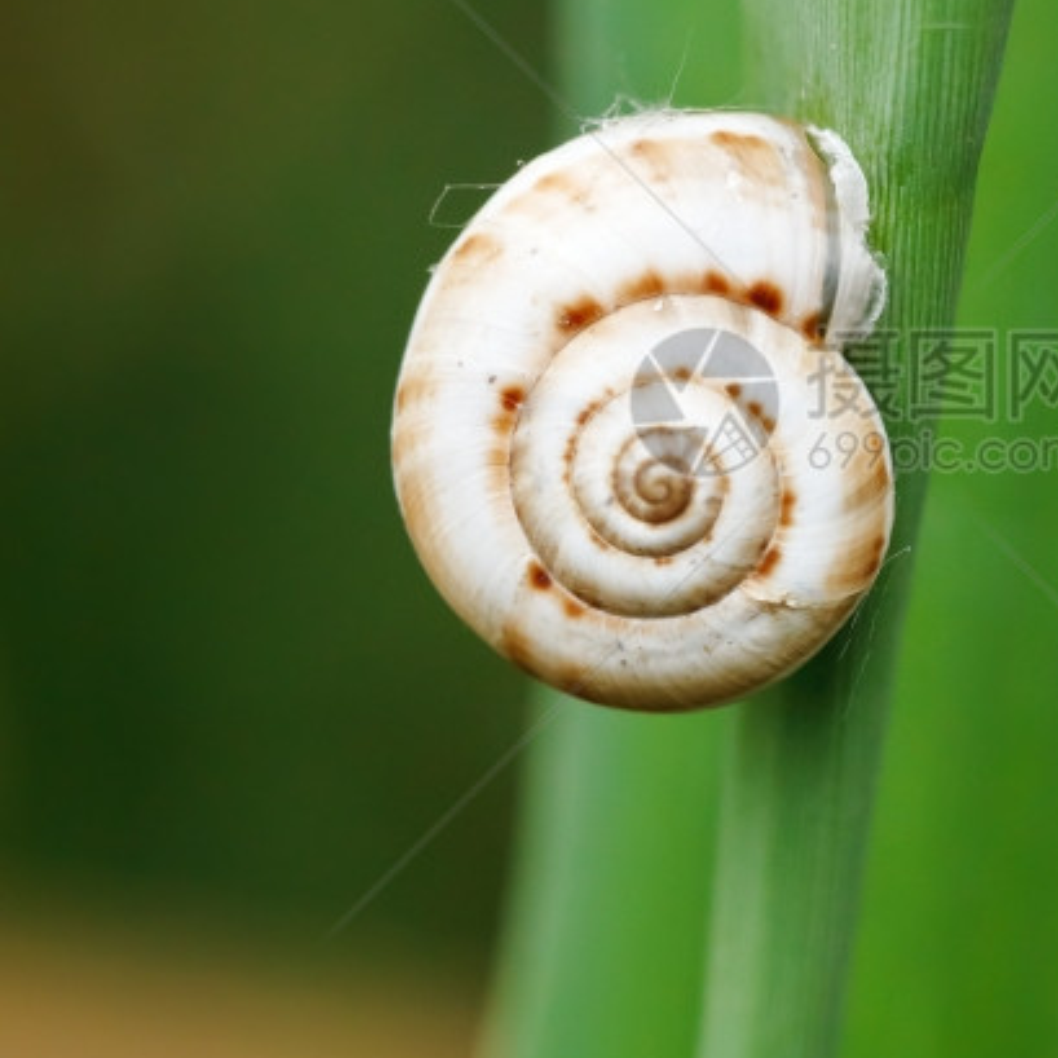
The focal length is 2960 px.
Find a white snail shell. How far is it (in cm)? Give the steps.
Pixel: (653, 410)
Opposite edges: (606, 704), (699, 115)
Size in pixels = sqrt((699 - 606)**2 + (704 - 115)**2) = 596 px
Real size ~ 1.4 cm
Depth = focal length * real size / size in pixels = 2960 * 1.4 / 596 = 7.0 cm
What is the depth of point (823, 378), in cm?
6.8
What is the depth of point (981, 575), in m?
0.088
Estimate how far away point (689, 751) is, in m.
0.090
